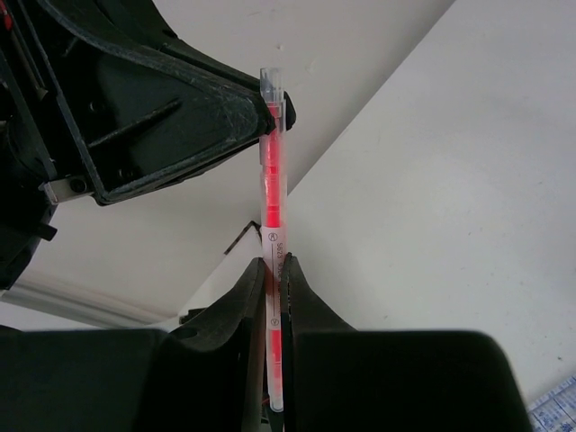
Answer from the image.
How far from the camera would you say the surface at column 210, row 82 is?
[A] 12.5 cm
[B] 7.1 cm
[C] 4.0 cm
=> [A]
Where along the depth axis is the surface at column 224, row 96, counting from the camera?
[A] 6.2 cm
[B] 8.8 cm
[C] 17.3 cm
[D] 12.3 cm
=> [D]
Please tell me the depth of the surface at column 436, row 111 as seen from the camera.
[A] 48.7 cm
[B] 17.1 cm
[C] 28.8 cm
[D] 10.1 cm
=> [A]
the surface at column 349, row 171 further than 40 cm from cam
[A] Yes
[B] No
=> [A]
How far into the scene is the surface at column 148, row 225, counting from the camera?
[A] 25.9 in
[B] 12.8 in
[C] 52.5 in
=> [A]
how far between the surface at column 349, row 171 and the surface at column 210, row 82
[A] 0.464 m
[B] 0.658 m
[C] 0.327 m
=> [A]
